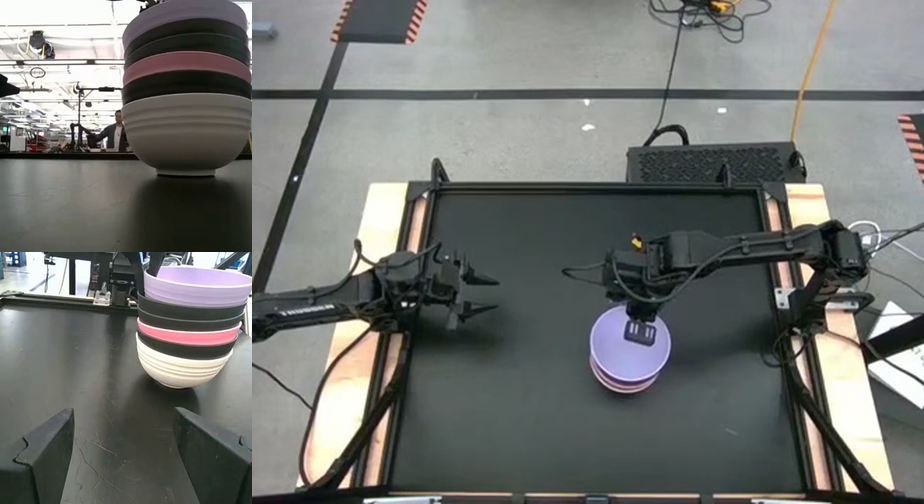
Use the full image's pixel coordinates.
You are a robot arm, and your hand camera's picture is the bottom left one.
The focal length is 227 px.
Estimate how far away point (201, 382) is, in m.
0.321
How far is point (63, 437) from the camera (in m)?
0.084
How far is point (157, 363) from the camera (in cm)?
30.5
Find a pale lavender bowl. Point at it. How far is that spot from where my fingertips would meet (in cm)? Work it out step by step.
Where the fingertips would meet: pixel (125, 420), depth ≈ 11.0 cm
Pale lavender bowl: pixel (197, 286), depth ≈ 24.0 cm
Ahead = object depth − fingertip depth = 24.0 − 11.0 = 13.0 cm
Right of the fingertips ≈ 8.9 cm
Down from the fingertips ≈ -11.9 cm
Straight-line distance = √(ahead² + right² + down²) = √(13.0² + 8.9² + (-11.9)²) = 19.7 cm
